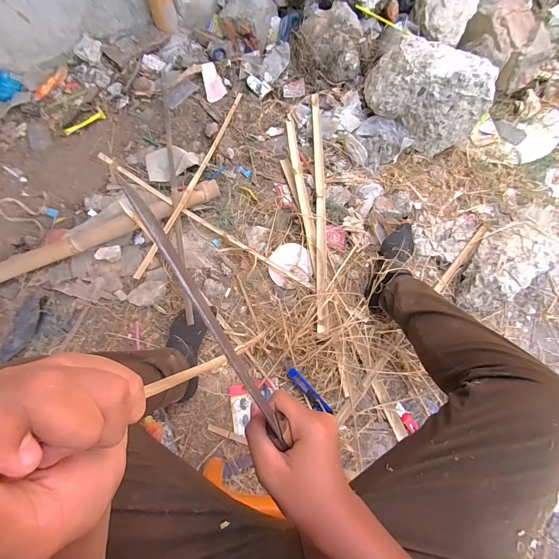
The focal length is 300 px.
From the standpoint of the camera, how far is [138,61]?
1.008 metres

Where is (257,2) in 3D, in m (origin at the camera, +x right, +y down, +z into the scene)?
(-0.073, -0.936, 1.005)

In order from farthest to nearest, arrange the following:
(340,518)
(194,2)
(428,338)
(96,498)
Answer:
(194,2), (428,338), (340,518), (96,498)

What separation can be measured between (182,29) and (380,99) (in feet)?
2.593

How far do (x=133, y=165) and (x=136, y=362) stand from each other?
0.683m

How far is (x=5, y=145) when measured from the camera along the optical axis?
3.104ft

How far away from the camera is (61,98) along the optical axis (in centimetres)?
100.8

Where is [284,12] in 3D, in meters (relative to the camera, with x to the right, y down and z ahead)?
(0.017, -0.934, 1.041)

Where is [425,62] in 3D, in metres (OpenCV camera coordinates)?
(0.387, -0.574, 0.790)

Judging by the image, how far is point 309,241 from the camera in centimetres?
82.3

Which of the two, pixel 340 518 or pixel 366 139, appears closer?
pixel 340 518

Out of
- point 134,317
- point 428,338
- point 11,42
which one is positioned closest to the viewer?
point 428,338

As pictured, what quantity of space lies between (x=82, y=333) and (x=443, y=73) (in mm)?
1132

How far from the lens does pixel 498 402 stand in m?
0.377

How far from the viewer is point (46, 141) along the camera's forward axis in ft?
3.135

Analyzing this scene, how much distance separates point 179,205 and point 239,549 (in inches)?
28.40

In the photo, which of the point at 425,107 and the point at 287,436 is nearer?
the point at 287,436

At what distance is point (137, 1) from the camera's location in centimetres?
100.2

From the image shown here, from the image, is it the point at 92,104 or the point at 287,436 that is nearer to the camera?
the point at 287,436

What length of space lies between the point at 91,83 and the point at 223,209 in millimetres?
680

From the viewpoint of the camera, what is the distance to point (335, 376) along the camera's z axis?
715 millimetres

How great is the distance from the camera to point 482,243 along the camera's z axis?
80.4 cm

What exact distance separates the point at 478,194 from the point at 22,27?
1.472 m
